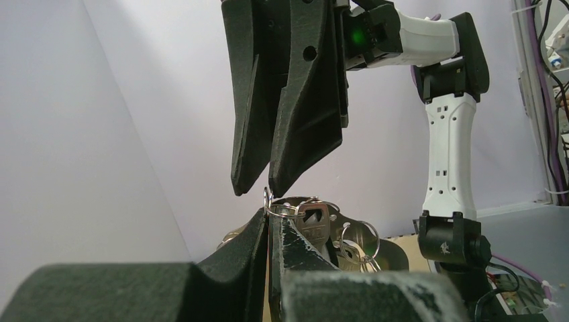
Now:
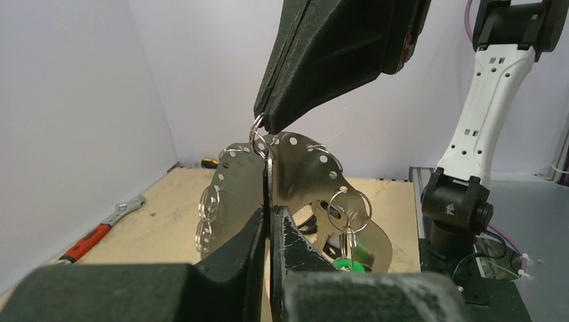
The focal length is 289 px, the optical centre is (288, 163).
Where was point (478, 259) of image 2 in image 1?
[499, 296]
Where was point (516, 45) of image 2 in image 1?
[453, 94]
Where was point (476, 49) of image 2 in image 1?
[425, 104]
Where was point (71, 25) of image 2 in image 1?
[92, 154]
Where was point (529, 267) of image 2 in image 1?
[553, 295]
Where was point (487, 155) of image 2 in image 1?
[462, 189]
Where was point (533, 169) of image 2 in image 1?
[530, 196]
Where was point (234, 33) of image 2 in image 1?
[228, 134]
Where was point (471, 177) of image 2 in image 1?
[453, 213]
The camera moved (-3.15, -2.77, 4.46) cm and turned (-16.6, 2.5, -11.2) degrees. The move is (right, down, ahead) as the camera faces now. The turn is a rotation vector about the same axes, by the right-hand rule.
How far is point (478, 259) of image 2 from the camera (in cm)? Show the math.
Match in image 1: (499, 296)
Lens distortion: small
Corrected for the turn = (499, 296) rotated by (16.6, -2.5, 11.2) degrees = (443, 234)
Parallax in x = 443 - 478 = -35 px
Pixels from centre = 443 - 288 = 155 px
Depth = (focal length × move right - pixels from centre × move ahead) / parallax = (289 × (-3.15) - 155 × 4.46) / (-35) = (-910.35 - 691.3) / (-35) = -1601.65 / (-35) = 45.8 cm
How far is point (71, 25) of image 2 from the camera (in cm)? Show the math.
Match in image 1: (92, 154)
Lens distortion: small
Corrected for the turn = (92, 154) rotated by (16.6, -2.5, 11.2) degrees = (72, 21)
Parallax in y = 21 - 25 = -4 px, too small to triangulate
Estimated depth ≈ 63.5 cm
